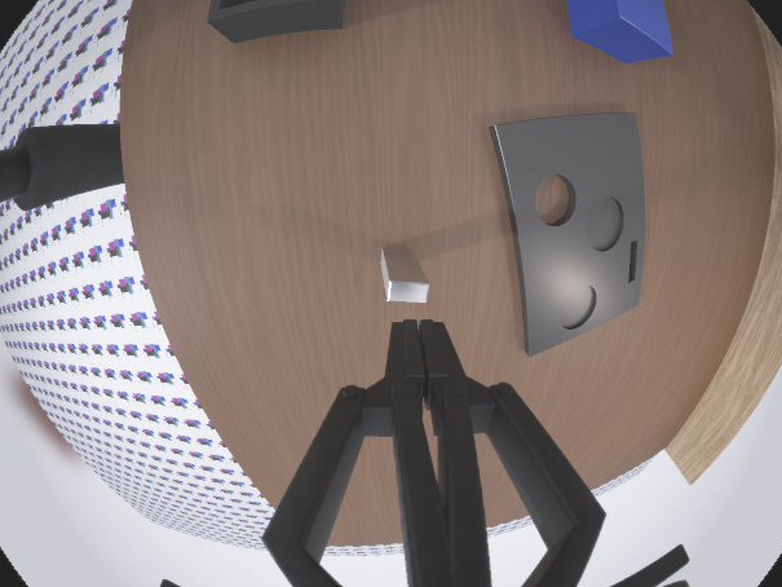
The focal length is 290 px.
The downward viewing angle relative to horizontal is 65 degrees.
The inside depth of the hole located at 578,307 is 0.004 m.
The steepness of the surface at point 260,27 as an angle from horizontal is 90 degrees.
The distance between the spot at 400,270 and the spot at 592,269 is 0.176 m.
